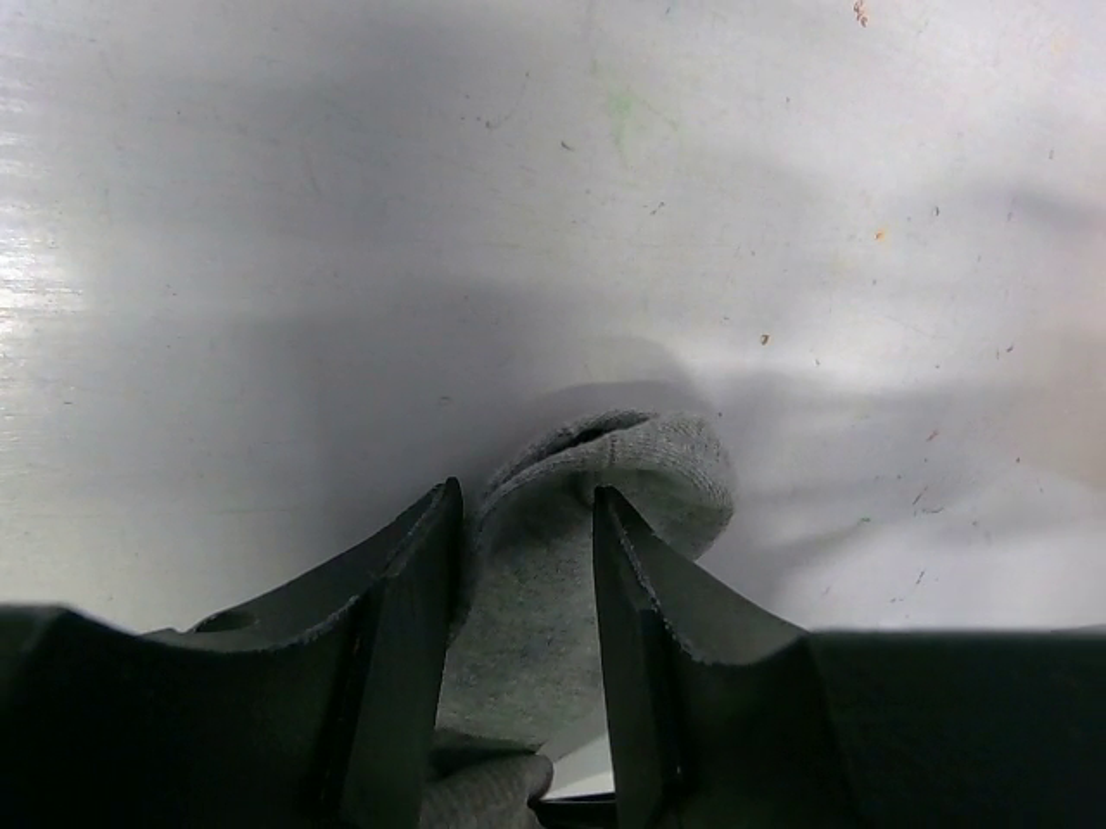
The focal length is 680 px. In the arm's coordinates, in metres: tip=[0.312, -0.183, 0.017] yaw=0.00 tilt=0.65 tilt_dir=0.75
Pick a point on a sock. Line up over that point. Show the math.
Sock: pixel (540, 605)
Spot straight below the gripper: (508, 482)
Gap right in the image ≈ 0.010 m
Gap up in the image ≈ -0.042 m
Image right, in the arm's axes = (cos(yaw), sin(yaw)) = (cos(0.00), sin(0.00)) = (1.000, 0.000)
Image up, in the arm's axes = (-sin(yaw), cos(yaw)) = (0.000, 1.000)
Move = gap right × image right + gap up × image up = 0.010 × (1.000, 0.000) + (-0.042) × (0.000, 1.000) = (0.010, -0.042) m
New position = tip + move = (0.312, -0.183) + (0.010, -0.042) = (0.322, -0.225) m
Distance to move = √(0.010² + (-0.042)²) = 0.043 m
Lined up before the move (within 0.02 m)? 0.043 ≥ 0.02, so no
